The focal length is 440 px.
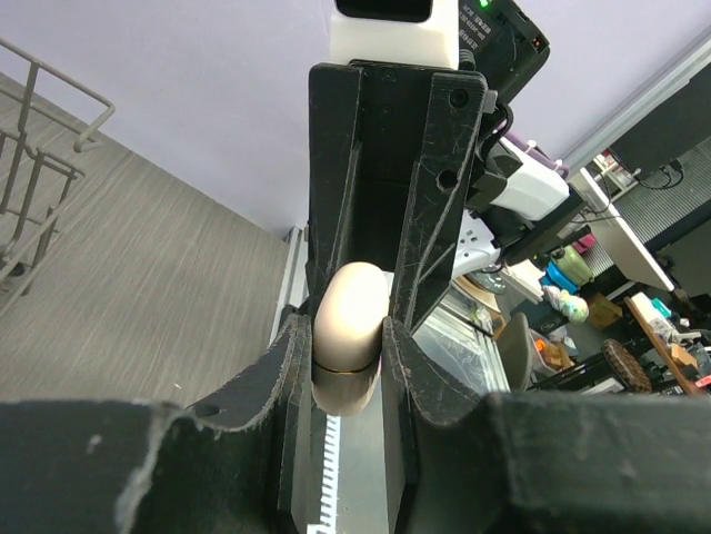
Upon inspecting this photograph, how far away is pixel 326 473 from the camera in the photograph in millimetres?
537

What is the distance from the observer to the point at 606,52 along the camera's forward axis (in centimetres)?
64.1

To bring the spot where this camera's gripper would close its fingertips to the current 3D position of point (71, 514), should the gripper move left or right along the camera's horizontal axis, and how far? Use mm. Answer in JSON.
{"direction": "left", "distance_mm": 16}

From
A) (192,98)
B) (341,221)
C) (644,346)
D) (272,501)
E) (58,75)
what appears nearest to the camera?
(272,501)

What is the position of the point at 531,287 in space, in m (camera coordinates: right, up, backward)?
(0.511, -0.053, -1.271)

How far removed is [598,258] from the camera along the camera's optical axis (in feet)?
10.511

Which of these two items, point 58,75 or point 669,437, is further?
point 58,75

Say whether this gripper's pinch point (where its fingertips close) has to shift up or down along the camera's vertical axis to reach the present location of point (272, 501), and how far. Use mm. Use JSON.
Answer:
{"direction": "down", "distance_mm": 20}

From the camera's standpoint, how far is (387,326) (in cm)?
12.8

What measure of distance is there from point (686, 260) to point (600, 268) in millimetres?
543

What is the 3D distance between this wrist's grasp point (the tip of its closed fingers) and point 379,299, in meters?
0.015

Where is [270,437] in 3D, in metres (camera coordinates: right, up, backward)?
(-0.014, -0.027, -0.069)

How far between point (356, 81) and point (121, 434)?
16.9 centimetres

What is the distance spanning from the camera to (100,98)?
1.103 ft

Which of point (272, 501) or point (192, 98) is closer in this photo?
point (272, 501)

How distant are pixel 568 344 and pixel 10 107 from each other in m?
2.821

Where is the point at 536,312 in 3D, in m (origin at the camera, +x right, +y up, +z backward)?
(1.052, -0.249, -2.548)

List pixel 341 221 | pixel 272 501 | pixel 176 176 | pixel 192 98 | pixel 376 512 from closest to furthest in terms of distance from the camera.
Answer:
1. pixel 272 501
2. pixel 341 221
3. pixel 376 512
4. pixel 192 98
5. pixel 176 176

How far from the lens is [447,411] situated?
0.068 meters

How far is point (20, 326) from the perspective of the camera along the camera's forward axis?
422 millimetres

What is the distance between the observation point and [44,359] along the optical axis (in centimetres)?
41.6

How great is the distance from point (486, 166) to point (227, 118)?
1.685ft

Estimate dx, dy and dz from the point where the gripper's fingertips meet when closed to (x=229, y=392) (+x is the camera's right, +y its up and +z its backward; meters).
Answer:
(-0.020, -0.005, 0.068)

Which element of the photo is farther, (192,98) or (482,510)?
(192,98)

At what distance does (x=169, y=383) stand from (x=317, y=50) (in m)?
0.494

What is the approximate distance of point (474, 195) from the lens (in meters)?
0.321

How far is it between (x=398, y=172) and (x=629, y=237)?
853 millimetres
